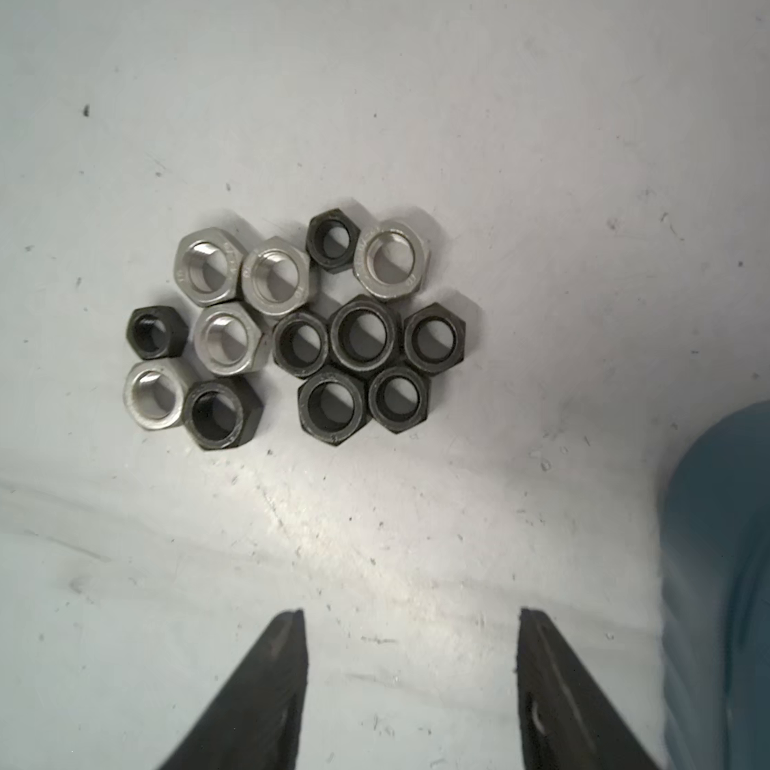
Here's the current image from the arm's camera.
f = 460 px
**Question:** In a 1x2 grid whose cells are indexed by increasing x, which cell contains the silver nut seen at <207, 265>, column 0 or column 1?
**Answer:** column 0

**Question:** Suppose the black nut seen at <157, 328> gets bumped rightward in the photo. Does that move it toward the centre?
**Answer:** yes

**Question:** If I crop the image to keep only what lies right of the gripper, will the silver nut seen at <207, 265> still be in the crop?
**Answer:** no

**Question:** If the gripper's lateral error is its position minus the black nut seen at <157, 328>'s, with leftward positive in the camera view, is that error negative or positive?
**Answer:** negative

